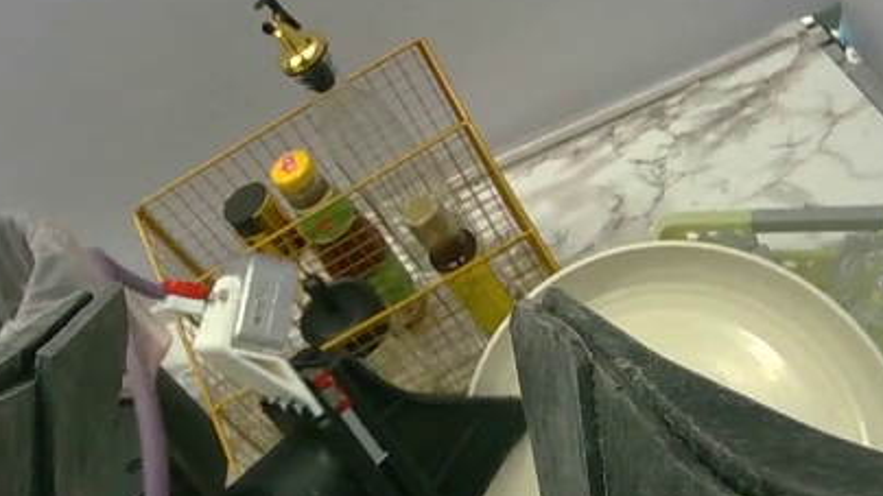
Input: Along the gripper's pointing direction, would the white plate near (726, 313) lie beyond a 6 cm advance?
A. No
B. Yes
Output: B. Yes
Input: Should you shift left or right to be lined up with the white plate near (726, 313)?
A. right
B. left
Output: A. right
